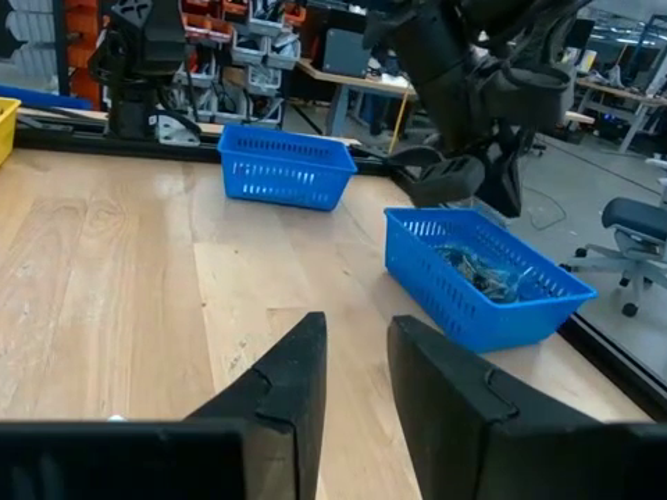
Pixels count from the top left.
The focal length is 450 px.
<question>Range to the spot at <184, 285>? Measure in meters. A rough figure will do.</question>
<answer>Its depth is about 0.35 meters.</answer>
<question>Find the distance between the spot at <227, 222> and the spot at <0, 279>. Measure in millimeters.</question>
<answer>203 millimeters or so.</answer>
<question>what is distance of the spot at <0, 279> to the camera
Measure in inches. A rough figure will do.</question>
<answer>The camera is 12 inches from the spot at <0, 279>.</answer>
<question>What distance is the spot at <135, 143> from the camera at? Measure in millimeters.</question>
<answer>I'd estimate 545 millimeters.</answer>
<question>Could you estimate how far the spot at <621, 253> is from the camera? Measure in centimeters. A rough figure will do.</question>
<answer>Close to 253 centimeters.</answer>
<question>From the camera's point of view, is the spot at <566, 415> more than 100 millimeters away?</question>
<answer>No</answer>
